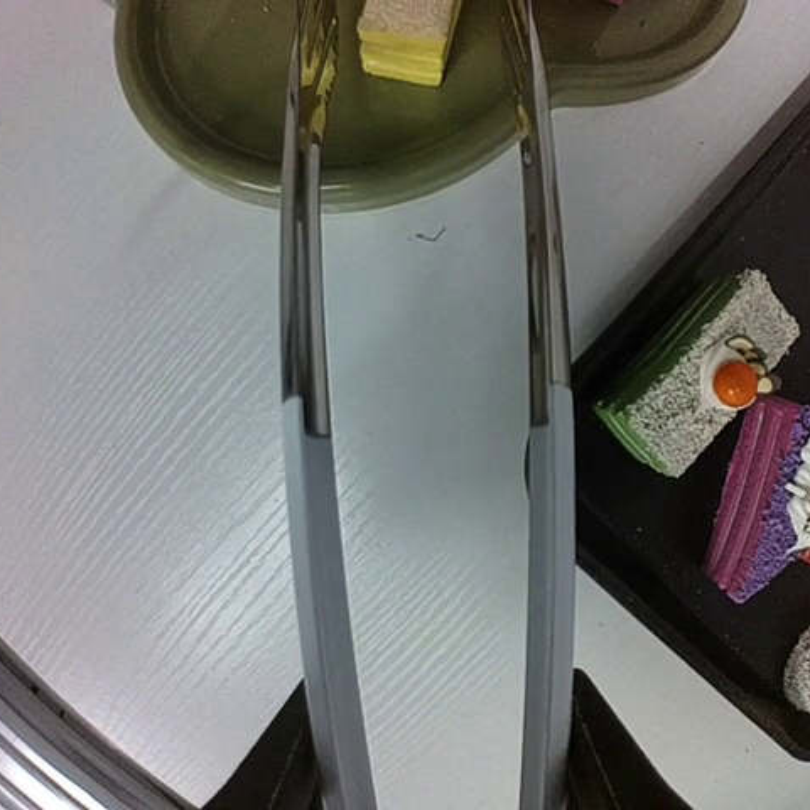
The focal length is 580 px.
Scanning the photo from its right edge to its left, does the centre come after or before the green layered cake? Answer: After
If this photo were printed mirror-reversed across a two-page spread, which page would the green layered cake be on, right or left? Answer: Left
